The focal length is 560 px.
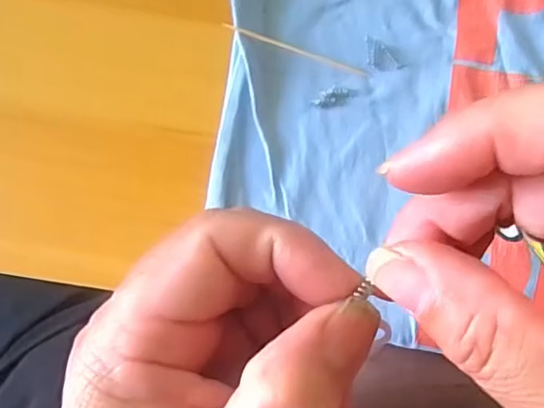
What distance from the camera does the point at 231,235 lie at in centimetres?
13.5

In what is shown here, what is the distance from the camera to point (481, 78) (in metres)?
0.242

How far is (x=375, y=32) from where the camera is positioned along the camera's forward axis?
0.822ft

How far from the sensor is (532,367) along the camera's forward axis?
0.102 metres

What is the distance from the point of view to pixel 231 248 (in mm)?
135

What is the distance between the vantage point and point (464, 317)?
110mm

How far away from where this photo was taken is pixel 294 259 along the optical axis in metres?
0.134

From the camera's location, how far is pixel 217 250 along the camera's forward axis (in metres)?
0.134

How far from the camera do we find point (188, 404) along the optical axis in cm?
13.4
